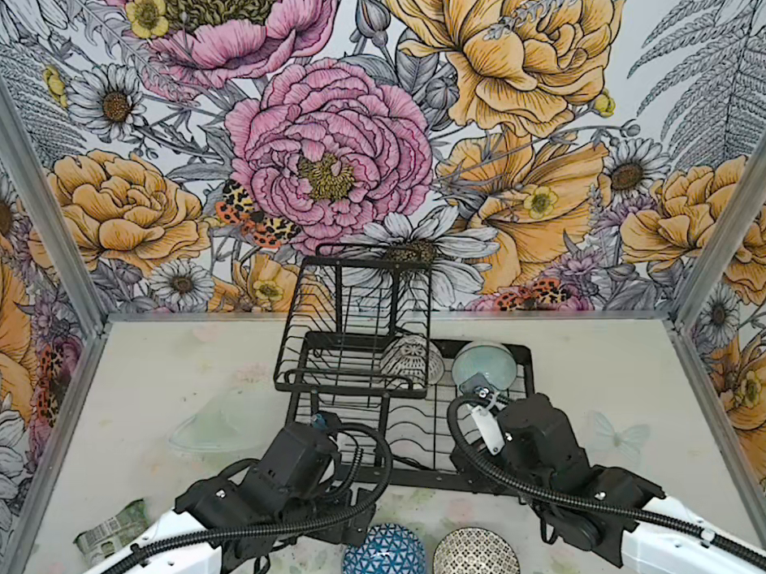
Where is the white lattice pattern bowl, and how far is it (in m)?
(424, 364), 0.835 m
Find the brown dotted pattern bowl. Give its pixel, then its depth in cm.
(477, 571), 87.6 cm
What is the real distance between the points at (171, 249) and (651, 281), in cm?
93.6
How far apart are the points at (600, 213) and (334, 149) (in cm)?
48.8
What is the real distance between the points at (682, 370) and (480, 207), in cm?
49.7
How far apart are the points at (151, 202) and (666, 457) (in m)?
0.98
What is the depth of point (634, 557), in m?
0.55
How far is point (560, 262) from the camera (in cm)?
118.6
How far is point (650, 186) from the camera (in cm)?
106.2
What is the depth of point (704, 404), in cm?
112.8
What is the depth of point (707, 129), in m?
0.98
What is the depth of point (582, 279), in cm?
122.6
